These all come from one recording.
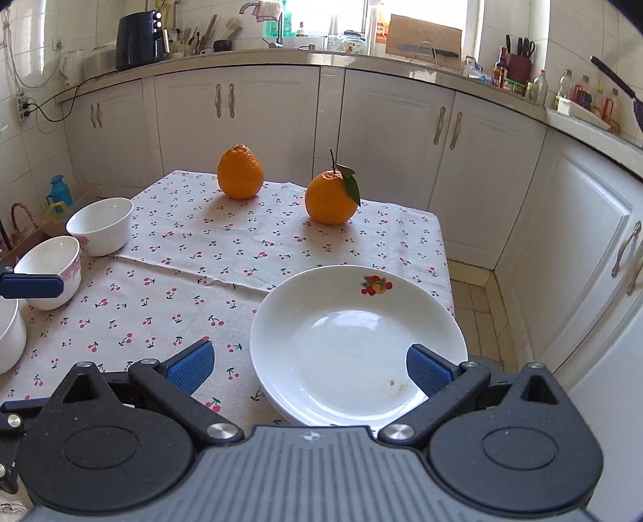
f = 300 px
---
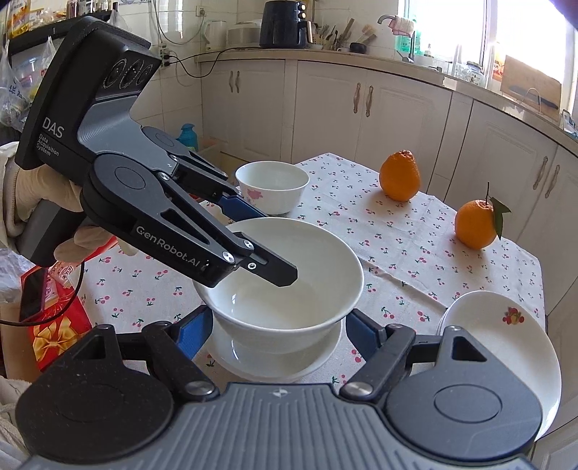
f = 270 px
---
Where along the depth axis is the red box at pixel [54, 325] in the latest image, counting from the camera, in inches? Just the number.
13.8

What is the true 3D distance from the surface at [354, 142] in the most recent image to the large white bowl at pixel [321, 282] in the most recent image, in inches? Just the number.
44.4

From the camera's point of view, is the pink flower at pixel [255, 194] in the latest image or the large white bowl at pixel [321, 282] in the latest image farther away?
pink flower

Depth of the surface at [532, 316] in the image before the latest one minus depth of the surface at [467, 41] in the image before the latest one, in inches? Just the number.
-8.2

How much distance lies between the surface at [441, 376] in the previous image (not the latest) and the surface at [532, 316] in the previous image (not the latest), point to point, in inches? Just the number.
36.5

